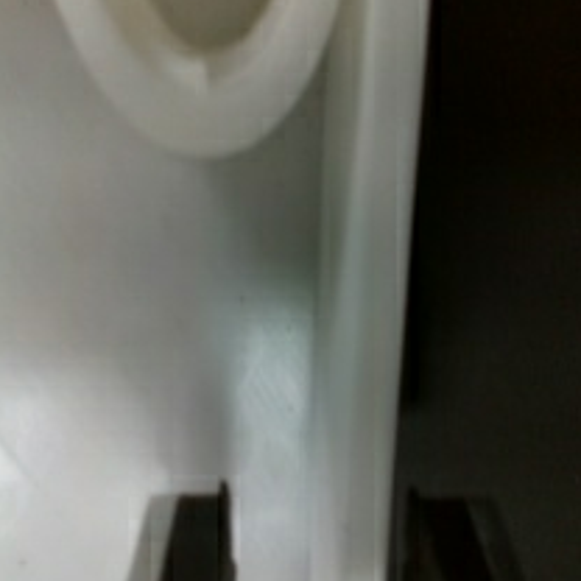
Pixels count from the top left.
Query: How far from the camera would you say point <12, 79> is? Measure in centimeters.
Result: 8.0
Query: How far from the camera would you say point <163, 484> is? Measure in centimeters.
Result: 9.9
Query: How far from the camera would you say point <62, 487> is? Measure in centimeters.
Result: 9.6
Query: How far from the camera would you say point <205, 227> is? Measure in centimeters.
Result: 8.9
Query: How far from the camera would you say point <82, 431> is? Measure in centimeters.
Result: 9.4
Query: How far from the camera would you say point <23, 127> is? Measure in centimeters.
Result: 8.2
